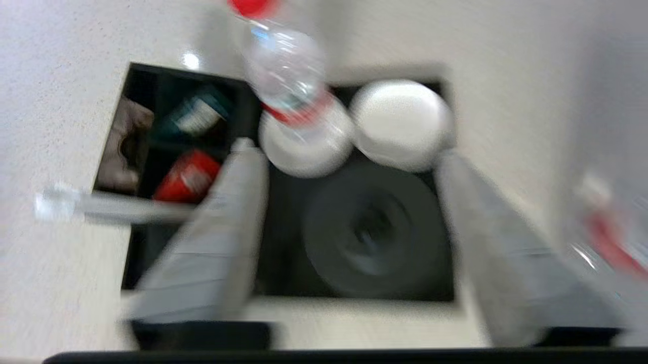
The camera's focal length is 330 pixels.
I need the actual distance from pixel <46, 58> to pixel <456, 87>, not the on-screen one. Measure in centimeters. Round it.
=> Roughly 51 centimeters in a straight line.
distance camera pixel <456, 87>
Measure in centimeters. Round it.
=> About 33 centimeters from the camera.
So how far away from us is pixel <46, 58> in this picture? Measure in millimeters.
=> Approximately 422 millimeters.
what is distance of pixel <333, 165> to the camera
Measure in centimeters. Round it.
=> I'd estimate 32 centimeters.
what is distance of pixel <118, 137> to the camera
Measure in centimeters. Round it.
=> Approximately 30 centimeters.
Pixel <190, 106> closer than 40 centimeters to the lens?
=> Yep
